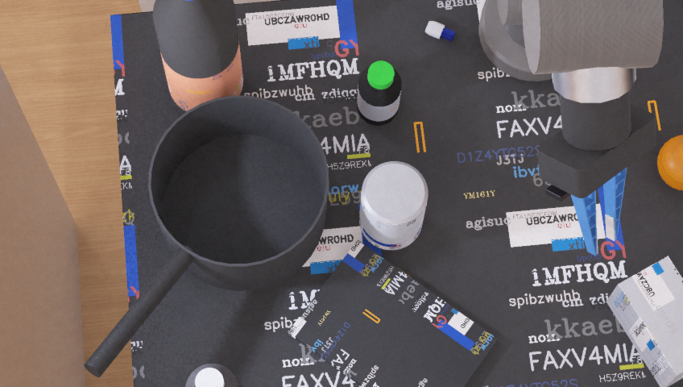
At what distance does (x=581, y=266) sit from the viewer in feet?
6.21

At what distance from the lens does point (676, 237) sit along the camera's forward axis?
190.4 centimetres

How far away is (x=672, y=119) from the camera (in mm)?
1950

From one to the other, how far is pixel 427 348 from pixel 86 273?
1.06 meters

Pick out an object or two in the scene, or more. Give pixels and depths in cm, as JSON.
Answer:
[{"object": "bottle", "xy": [378, 93], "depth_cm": 186.4}, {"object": "pot", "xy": [230, 203], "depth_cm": 190.5}]

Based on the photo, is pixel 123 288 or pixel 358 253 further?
pixel 123 288

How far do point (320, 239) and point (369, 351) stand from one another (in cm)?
14.7

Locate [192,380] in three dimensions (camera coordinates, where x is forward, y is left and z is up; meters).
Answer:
(1.738, 0.160, -0.200)

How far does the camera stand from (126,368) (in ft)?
8.91

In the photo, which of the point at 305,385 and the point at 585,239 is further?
the point at 305,385

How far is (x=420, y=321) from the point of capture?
1857mm

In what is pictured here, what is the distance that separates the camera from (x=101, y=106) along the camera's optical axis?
2.86 meters

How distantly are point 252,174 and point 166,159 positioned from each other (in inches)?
4.45

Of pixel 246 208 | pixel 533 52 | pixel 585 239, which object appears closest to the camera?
pixel 533 52

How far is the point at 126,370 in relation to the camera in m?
2.71

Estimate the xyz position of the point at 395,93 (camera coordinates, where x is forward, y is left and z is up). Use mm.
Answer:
(1873, -62, 116)

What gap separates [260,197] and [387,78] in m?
0.21

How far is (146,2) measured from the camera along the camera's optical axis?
268.2cm
